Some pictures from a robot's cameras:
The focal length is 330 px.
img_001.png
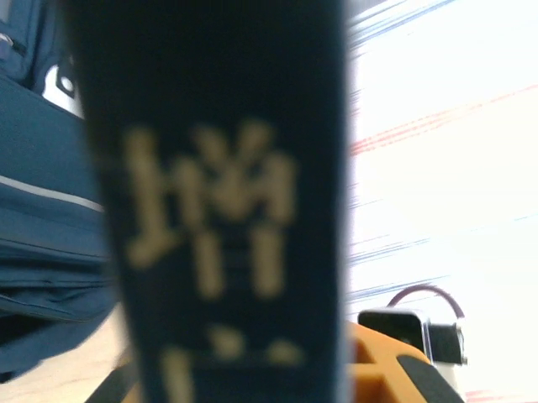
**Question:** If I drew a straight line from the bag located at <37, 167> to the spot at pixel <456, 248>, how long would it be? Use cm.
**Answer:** 67.1

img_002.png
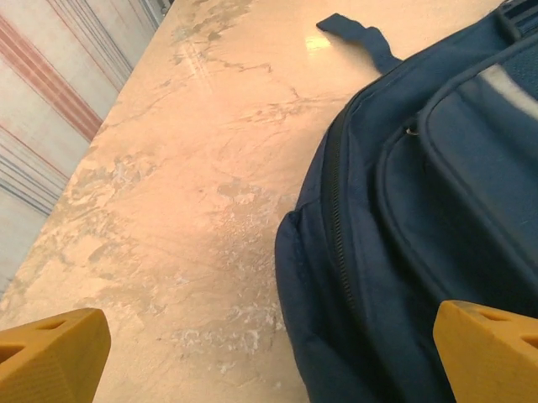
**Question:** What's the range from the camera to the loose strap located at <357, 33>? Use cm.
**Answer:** 29.9

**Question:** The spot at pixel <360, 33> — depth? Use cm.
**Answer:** 29.6

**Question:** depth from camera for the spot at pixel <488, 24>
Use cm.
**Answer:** 21.7

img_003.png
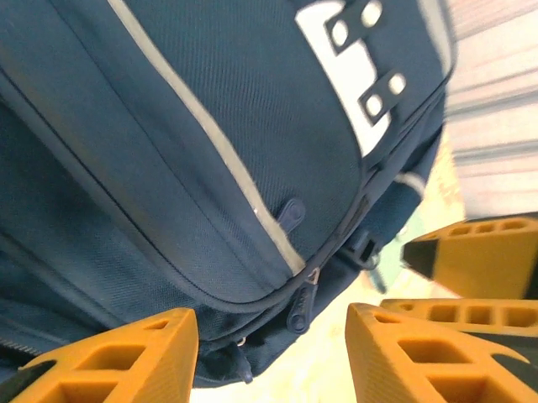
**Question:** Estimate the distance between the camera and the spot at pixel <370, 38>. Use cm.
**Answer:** 23.2

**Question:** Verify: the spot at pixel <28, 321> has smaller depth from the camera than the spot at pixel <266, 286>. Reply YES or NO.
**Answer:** YES

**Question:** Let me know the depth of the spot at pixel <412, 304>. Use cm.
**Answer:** 13.1

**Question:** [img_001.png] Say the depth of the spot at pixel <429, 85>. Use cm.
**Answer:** 66.0

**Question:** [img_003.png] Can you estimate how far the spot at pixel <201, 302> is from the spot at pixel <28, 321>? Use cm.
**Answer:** 6.3

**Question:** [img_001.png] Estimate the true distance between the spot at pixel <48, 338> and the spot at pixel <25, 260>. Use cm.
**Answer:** 6.9

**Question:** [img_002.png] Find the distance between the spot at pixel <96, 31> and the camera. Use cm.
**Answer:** 39.7

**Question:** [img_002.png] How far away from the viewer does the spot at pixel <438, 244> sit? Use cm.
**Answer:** 14.3

